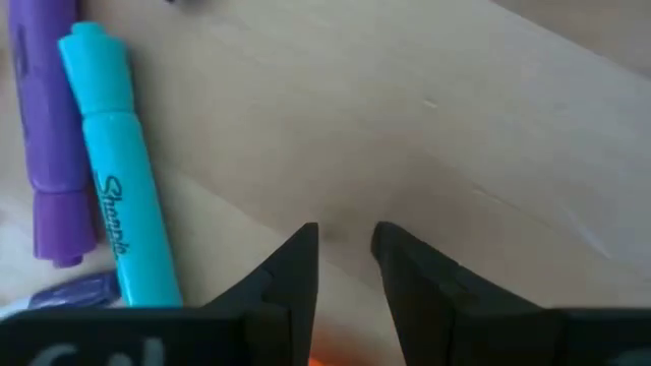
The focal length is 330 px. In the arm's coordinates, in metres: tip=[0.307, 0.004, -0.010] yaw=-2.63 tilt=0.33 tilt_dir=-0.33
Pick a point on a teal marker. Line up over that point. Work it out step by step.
Teal marker: at (94, 52)
Where the gripper would land: (356, 239)
Error right in the picture ≈ -0.077 m
Error up in the picture ≈ 0.059 m
Picture right, in the arm's axes = (cos(yaw), sin(yaw)) = (cos(-2.63), sin(-2.63)) = (-0.872, -0.490)
Picture up, in the arm's axes = (-sin(yaw), cos(yaw)) = (0.490, -0.872)
Move = error right × picture right + error up × picture up = -0.077 × (-0.872, -0.490) + 0.059 × (0.490, -0.872) = (0.096, -0.014) m
New position = tip + move = (0.307, 0.004) + (0.096, -0.014) = (0.403, -0.010) m
Length of the move = √(0.096² + (-0.014)²) = 0.097 m
Lined up before moving (within 0.02 m)? 0.097 ≥ 0.02, so no
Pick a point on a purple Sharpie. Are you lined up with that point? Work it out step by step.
Purple Sharpie: at (42, 18)
Where the gripper would land: (356, 239)
Error right in the picture ≈ -0.095 m
Error up in the picture ≈ 0.069 m
Picture right, in the arm's axes = (cos(yaw), sin(yaw)) = (cos(-2.63), sin(-2.63)) = (-0.872, -0.490)
Picture up, in the arm's axes = (-sin(yaw), cos(yaw)) = (0.490, -0.872)
Move = error right × picture right + error up × picture up = -0.095 × (-0.872, -0.490) + 0.069 × (0.490, -0.872) = (0.117, -0.014) m
New position = tip + move = (0.307, 0.004) + (0.117, -0.014) = (0.424, -0.010) m
Length of the move = √(0.117² + (-0.014)²) = 0.118 m
Lined up (within 0.02 m)? 0.118 ≥ 0.02, so no
